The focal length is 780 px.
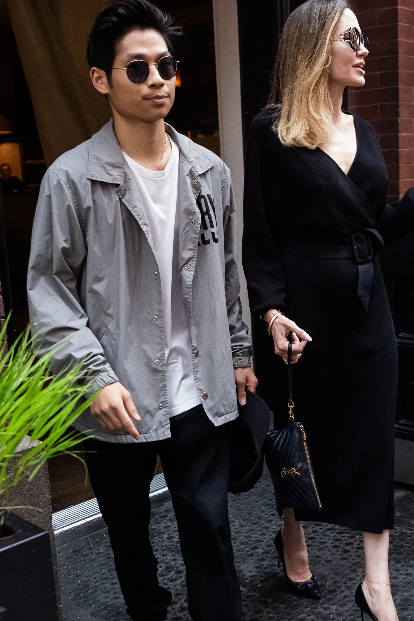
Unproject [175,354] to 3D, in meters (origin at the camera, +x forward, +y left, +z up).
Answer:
(2.15, 0.09, -0.12)

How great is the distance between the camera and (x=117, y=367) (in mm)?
2045

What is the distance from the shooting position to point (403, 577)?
2.77 m

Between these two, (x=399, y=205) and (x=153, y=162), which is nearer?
(x=153, y=162)

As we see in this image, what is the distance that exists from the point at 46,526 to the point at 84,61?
3.48m

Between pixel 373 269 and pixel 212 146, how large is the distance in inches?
208

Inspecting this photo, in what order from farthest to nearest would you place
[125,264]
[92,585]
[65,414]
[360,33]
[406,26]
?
[406,26] > [92,585] > [360,33] > [125,264] > [65,414]

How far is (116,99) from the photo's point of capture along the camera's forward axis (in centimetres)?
207

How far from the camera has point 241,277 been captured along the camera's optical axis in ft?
13.8

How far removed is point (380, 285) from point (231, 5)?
6.66 feet

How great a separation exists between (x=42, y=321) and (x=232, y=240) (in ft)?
2.28

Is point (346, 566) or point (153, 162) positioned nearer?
point (153, 162)

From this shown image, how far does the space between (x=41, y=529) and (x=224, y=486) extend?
34.4 inches

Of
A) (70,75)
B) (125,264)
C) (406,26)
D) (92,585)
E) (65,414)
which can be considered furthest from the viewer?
(70,75)

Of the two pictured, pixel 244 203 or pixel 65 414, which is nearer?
pixel 65 414

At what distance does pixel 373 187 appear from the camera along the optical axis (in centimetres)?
241

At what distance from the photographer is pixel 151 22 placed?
2.04 meters

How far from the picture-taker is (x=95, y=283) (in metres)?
2.04

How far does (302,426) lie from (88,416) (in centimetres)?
66

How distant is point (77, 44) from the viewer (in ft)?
16.4

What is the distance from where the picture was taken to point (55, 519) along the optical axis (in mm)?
3387

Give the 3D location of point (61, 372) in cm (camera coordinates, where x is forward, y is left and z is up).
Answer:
(178, 33, -14)

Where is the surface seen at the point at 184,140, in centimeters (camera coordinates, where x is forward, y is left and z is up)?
(224, 6, 48)
